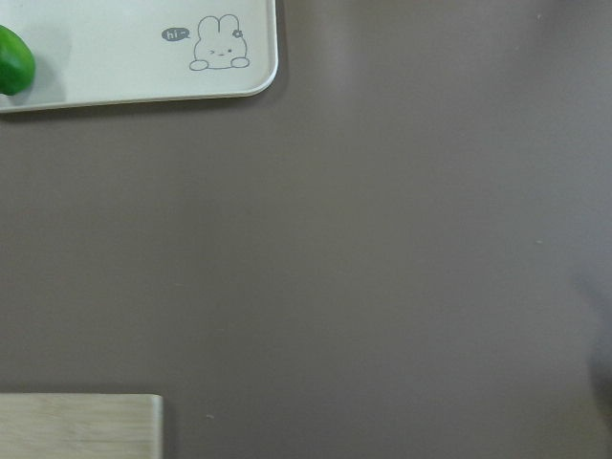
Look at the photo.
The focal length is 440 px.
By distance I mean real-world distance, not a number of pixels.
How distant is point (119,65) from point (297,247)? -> 0.254 meters
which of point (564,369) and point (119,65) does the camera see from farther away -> point (119,65)
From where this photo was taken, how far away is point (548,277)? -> 0.387 meters
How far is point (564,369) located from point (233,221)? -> 0.311 meters
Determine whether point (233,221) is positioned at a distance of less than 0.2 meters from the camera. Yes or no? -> no
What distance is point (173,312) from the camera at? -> 0.399 meters
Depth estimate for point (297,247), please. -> 0.405 meters
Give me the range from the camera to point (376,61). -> 0.444 meters
